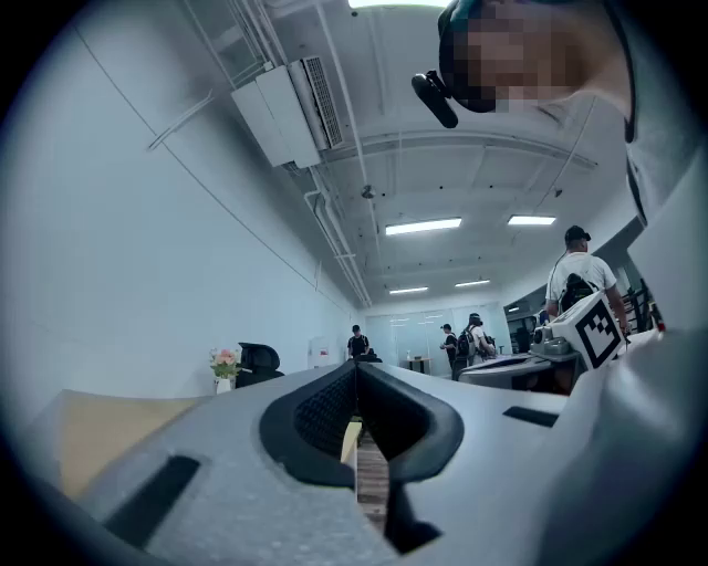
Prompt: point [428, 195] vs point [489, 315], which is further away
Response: point [489, 315]

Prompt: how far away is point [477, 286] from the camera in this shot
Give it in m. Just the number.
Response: 5.19

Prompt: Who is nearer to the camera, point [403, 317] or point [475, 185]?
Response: point [475, 185]

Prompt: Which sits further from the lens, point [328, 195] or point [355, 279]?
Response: point [355, 279]

